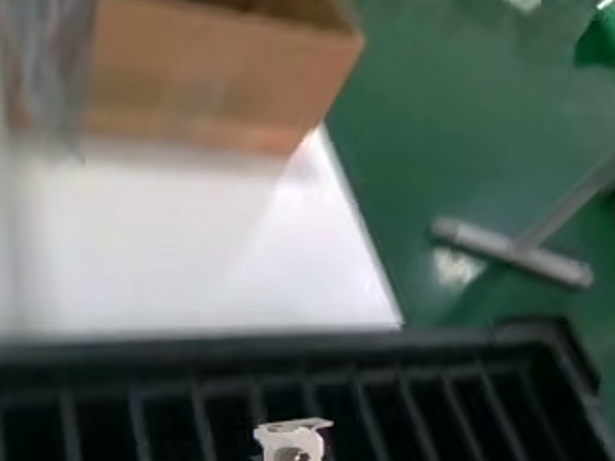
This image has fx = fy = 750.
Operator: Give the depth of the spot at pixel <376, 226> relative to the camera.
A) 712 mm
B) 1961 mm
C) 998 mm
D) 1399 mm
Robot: B
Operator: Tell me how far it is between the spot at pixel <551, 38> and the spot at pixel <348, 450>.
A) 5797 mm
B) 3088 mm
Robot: B
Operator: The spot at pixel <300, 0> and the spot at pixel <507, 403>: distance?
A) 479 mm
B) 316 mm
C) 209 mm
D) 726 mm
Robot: A
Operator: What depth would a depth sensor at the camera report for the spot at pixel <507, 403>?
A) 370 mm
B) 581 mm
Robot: B
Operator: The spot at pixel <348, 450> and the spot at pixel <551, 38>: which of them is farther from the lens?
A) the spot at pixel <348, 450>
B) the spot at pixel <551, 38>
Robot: B
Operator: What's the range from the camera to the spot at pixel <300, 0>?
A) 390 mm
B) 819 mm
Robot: B
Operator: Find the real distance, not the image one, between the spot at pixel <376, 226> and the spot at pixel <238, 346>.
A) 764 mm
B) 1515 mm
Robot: B
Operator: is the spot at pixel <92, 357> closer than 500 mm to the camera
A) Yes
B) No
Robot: A
